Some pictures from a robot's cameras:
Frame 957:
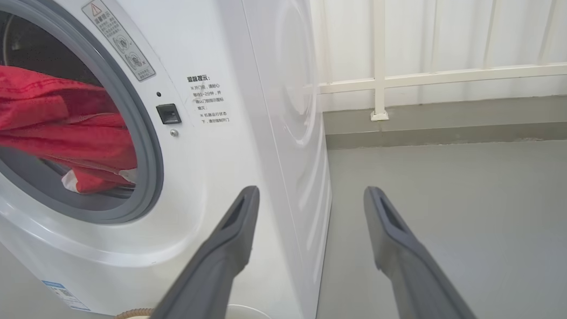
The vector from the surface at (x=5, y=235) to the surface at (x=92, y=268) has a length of 18cm.
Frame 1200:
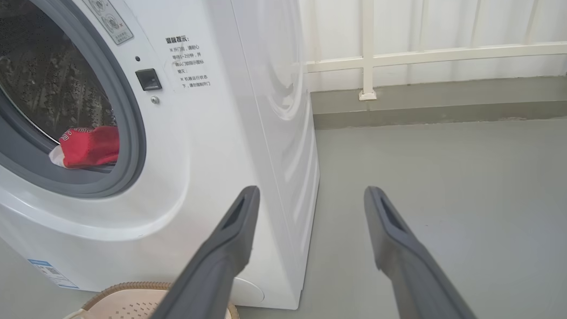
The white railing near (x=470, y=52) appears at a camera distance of 88cm.
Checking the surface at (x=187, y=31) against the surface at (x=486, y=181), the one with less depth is the surface at (x=187, y=31).
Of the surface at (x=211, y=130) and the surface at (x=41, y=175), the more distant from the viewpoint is the surface at (x=41, y=175).
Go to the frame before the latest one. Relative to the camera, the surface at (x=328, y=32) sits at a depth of 92cm.
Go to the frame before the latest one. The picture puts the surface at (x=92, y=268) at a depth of 48cm.
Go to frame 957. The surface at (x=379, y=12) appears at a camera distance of 81cm.
